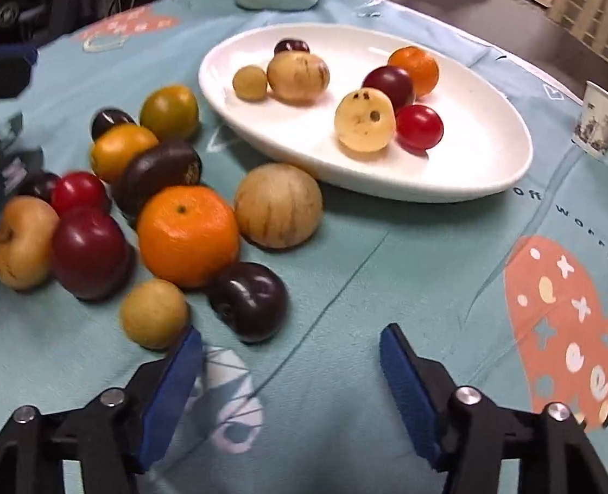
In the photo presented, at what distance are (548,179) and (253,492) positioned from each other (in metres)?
0.307

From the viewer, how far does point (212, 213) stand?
131mm

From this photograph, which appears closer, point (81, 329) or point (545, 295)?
point (81, 329)

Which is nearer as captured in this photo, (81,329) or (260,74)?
(81,329)

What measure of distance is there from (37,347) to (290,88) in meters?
0.217

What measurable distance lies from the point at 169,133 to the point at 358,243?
129mm

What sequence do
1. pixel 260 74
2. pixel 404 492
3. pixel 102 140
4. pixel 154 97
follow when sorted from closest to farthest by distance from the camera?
pixel 404 492
pixel 102 140
pixel 154 97
pixel 260 74

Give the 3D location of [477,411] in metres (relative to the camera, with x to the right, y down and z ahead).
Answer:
(0.042, 0.040, 0.066)

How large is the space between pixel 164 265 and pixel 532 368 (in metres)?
0.179

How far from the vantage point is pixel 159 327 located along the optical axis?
0.374 feet

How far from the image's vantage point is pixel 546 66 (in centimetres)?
69.8

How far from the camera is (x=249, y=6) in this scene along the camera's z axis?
394mm

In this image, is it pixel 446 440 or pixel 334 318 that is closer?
pixel 446 440

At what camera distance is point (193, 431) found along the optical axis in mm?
107

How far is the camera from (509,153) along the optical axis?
201mm

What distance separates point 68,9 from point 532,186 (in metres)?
2.253

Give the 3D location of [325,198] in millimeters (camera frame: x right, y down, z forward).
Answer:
(12, -26, 180)

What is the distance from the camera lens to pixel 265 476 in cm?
10.1

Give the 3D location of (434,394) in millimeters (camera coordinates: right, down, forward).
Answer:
(34, 38, 76)

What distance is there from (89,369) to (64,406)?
2.1 cm

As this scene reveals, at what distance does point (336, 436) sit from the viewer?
113 millimetres

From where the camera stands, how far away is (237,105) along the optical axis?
214 millimetres

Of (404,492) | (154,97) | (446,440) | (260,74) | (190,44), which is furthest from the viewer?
(190,44)
